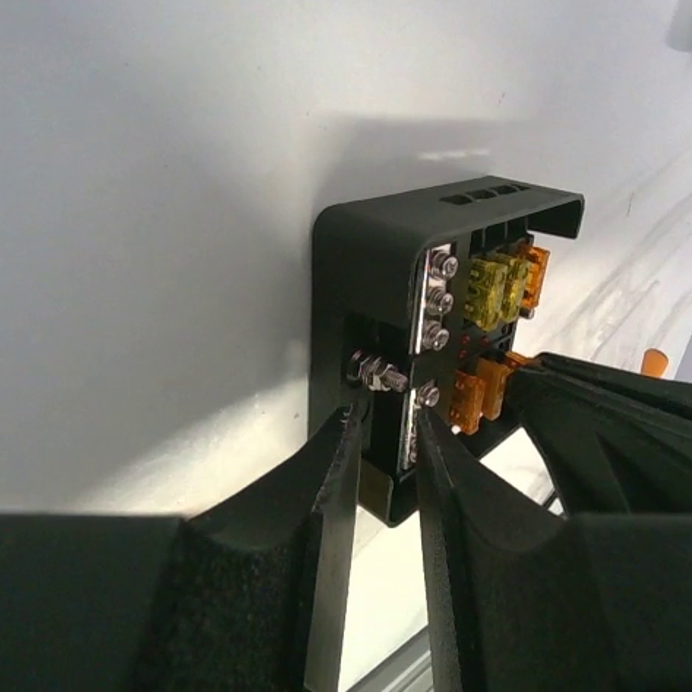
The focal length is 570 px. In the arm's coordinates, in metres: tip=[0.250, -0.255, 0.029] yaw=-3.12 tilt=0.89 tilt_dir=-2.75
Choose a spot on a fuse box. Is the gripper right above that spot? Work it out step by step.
Fuse box: at (427, 275)
Going straight down, the gripper lands at: (334, 394)
Error right in the image ~ 0.020 m
Error up in the image ~ 0.034 m
Image right, in the arm's axes = (cos(yaw), sin(yaw)) = (cos(-3.12), sin(-3.12)) = (-1.000, -0.022)
Image up, in the arm's axes = (-sin(yaw), cos(yaw)) = (0.022, -1.000)
Move = error right * image right + error up * image up = 0.020 * (-1.000, -0.022) + 0.034 * (0.022, -1.000) = (-0.019, -0.034) m
Target = tip + move = (0.250, -0.255) + (-0.019, -0.034) = (0.231, -0.289) m
Length of the move = sqrt((-0.019)**2 + (-0.034)**2) = 0.039 m
Lined up (within 0.02 m)? 0.039 >= 0.02, so no
